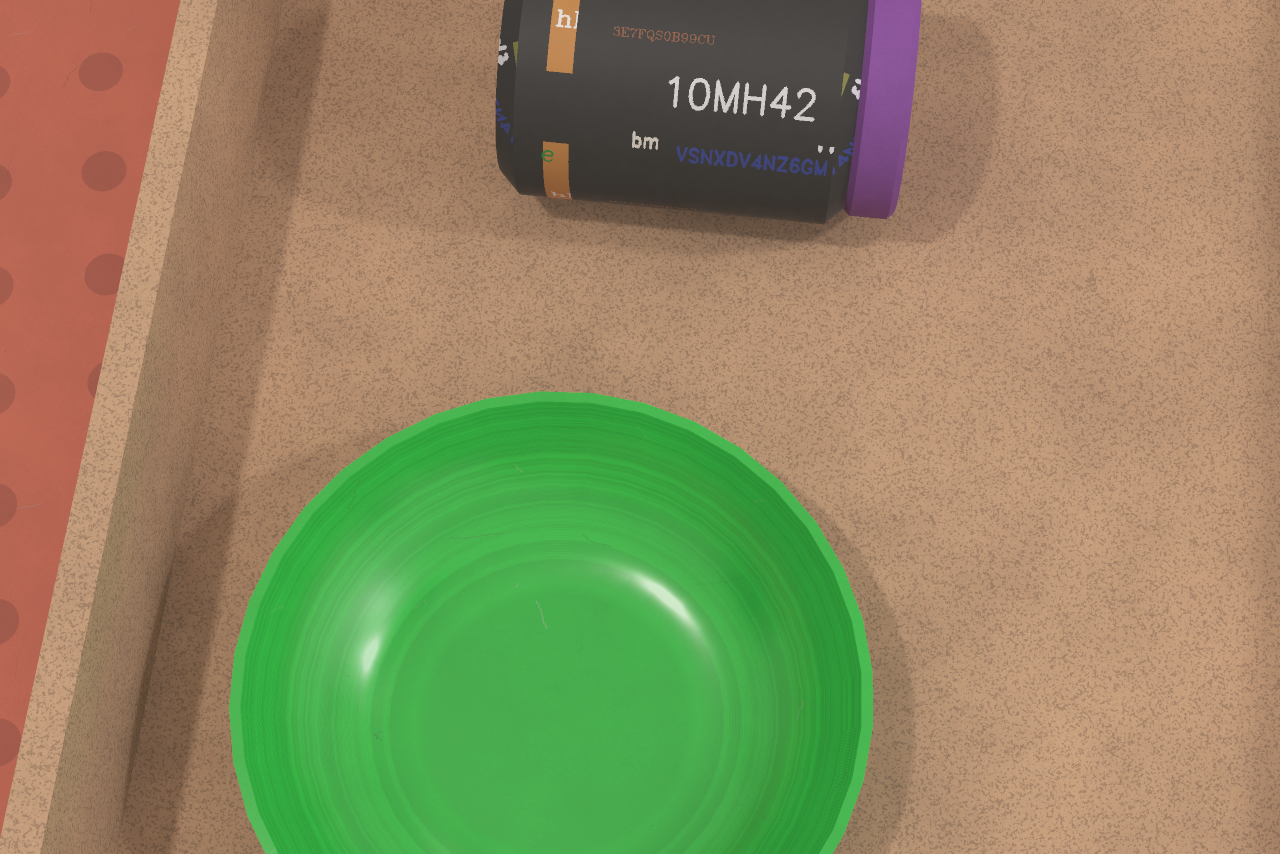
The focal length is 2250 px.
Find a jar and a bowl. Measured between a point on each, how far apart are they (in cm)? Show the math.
Jar: pixel (709, 104), depth ≈ 62.7 cm
Bowl: pixel (552, 647), depth ≈ 64.0 cm
Difference across the image ≈ 15.9 cm
Depth difference = 64.0 − 62.7 = 1.3 cm
Straight-line distance = √(difference across the image² + depth difference²) = √(15.9² + 1.3²) = 16.0 cm
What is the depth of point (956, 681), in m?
0.64
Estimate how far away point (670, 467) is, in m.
0.64
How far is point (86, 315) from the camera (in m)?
0.69
